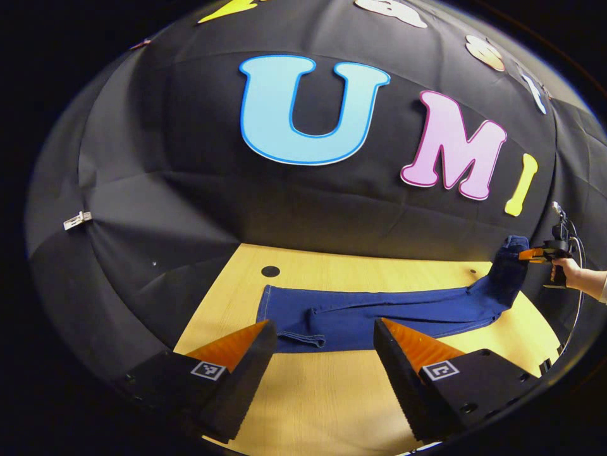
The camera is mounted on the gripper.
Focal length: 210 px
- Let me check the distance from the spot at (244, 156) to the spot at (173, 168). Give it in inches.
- 9.0 in
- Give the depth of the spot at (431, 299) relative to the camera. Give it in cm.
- 45.0 cm
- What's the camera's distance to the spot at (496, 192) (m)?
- 0.426 m
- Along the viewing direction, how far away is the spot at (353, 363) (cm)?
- 28.9 cm
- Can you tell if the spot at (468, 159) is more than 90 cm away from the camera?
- nope
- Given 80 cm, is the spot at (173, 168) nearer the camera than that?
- yep
